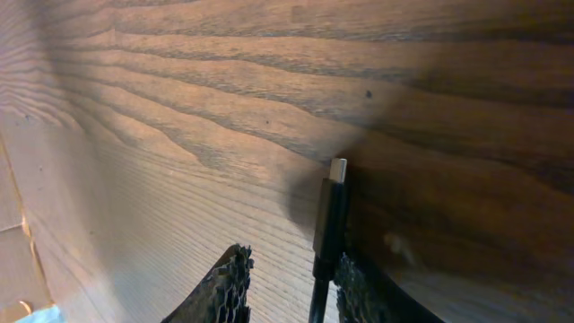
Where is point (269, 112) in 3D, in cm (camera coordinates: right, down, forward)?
(-0.5, -1.7, 10.2)

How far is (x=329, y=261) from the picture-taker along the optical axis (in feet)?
0.283

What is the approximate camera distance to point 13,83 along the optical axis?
37.8cm

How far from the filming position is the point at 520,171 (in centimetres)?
6.1

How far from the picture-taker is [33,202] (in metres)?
0.502

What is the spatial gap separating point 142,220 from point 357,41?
189 mm

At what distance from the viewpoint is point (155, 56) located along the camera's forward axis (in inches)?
5.58

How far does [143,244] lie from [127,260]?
0.051m

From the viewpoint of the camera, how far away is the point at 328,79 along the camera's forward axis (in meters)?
0.084

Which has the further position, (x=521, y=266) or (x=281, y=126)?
(x=281, y=126)

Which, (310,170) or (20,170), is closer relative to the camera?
(310,170)

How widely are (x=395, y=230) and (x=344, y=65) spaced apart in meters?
0.048

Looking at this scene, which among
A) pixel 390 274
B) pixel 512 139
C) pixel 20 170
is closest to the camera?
pixel 512 139

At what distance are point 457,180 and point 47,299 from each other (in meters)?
0.924

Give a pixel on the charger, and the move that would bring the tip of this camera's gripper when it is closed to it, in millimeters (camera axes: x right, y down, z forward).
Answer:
(329, 220), offset (13, -17, -10)

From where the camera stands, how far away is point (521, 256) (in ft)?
0.210

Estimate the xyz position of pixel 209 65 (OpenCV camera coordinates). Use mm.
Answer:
(-30, -38, 118)

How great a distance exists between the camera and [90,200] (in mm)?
277
